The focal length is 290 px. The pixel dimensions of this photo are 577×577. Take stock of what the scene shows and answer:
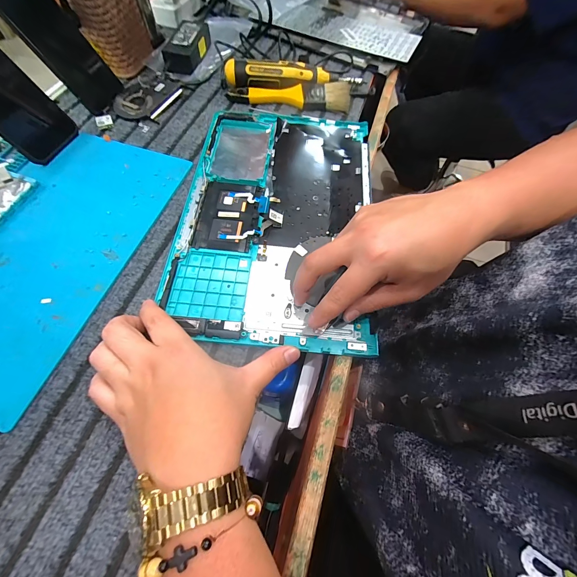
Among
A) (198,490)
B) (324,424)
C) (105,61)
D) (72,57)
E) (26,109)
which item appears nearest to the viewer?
(198,490)

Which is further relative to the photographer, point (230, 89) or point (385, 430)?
point (230, 89)

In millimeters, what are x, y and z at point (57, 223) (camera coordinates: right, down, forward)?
(-266, -75, 343)

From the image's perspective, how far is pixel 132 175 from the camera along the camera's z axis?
1.269 feet

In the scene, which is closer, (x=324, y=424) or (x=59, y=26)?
(x=324, y=424)

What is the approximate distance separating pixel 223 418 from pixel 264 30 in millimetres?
696

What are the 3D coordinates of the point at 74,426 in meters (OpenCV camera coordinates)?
(-0.184, 0.120, 0.251)

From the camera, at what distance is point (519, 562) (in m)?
0.13

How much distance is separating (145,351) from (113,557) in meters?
0.15

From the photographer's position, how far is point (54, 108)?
39.5cm

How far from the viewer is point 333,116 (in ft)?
1.51

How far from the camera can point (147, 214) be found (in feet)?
1.18

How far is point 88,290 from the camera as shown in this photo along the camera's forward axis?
1.011 feet

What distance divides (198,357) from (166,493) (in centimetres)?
9.1

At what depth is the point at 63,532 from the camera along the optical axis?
8.52 inches

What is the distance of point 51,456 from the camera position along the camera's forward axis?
0.24 meters

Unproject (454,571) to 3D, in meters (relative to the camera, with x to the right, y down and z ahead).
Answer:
(0.095, 0.162, 0.158)

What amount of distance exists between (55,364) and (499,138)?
1158 mm

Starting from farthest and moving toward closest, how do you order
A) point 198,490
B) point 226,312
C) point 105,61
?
point 105,61, point 226,312, point 198,490

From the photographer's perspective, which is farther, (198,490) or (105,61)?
(105,61)

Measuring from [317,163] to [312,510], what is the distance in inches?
15.60

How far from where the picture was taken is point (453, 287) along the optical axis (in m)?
0.31

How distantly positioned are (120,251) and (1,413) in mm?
180
